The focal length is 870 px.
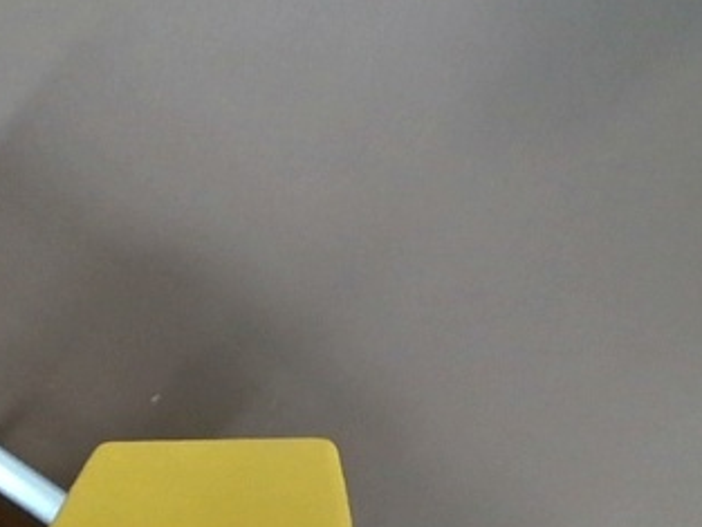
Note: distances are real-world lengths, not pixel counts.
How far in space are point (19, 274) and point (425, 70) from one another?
21.7 cm

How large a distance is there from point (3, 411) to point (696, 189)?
36.2cm

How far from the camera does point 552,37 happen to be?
16.34 inches

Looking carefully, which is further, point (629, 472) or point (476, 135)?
point (629, 472)

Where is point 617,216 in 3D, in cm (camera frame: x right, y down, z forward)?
(12.8, -2.2, 43.8)

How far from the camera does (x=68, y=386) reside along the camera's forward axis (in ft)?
1.41

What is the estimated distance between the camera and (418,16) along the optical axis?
407 millimetres

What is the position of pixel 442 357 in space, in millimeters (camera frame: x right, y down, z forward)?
(46, 48, 446)

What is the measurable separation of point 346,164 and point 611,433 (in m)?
0.20

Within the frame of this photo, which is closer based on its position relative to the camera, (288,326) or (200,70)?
(200,70)

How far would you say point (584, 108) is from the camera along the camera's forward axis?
0.42 m

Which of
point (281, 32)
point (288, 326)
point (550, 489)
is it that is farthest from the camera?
point (550, 489)

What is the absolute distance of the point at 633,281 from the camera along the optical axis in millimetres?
446

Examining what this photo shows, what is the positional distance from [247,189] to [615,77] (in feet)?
0.58

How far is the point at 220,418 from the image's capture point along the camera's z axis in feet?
1.45

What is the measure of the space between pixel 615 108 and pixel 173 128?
0.21 metres

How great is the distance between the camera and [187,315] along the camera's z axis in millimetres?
428

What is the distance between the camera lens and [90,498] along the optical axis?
144 mm

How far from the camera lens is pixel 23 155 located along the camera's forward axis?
0.40 metres

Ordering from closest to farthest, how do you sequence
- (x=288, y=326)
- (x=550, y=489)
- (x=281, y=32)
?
(x=281, y=32) → (x=288, y=326) → (x=550, y=489)

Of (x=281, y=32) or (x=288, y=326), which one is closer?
(x=281, y=32)

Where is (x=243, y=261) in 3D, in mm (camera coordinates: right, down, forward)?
(-53, -1, 424)

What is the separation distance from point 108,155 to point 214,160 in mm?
50
